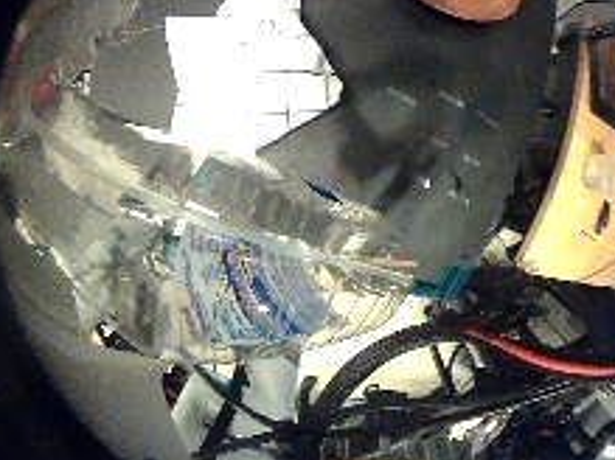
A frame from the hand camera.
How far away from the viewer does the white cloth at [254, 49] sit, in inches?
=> 8.8in or so.
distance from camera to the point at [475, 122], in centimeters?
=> Somewhere near 21.9cm.
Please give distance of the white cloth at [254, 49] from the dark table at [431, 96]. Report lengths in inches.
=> My estimate is 10.6in.
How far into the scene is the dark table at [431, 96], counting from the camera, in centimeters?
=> The dark table at [431, 96] sits about 22.5cm away.
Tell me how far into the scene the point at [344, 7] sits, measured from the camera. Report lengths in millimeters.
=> Roughly 201mm.
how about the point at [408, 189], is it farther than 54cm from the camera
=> nope
